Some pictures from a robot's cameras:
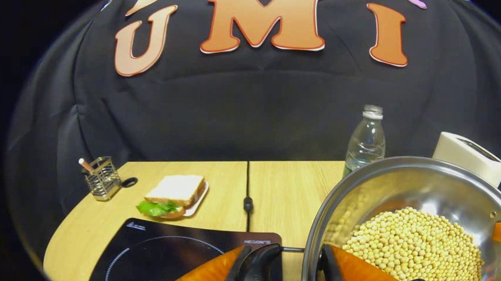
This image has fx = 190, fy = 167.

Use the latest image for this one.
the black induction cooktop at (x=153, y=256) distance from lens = 0.176 metres
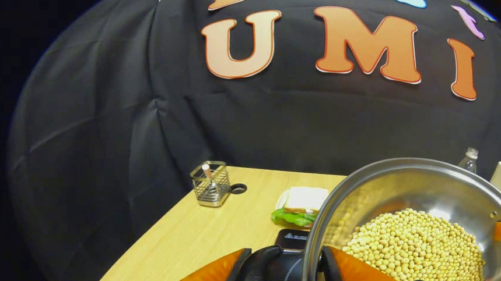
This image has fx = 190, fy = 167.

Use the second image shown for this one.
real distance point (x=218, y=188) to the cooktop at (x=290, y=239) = 0.226 metres
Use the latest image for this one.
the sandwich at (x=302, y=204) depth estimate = 0.362 metres
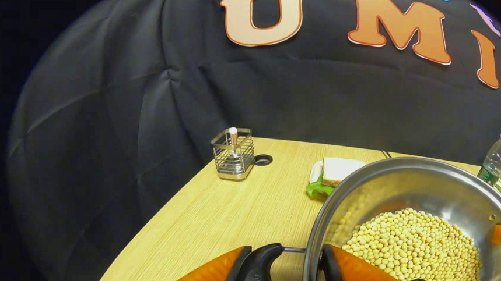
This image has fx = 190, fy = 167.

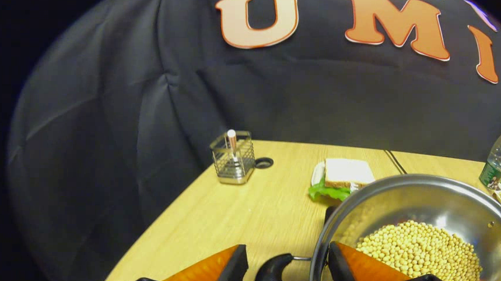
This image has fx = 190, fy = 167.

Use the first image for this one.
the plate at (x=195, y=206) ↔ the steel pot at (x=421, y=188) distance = 0.386 metres
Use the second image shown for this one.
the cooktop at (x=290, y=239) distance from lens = 0.259 metres
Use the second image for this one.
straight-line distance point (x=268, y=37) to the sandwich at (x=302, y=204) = 0.566 metres
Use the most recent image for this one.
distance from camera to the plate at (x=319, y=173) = 0.374 metres
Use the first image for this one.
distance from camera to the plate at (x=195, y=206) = 0.334 metres
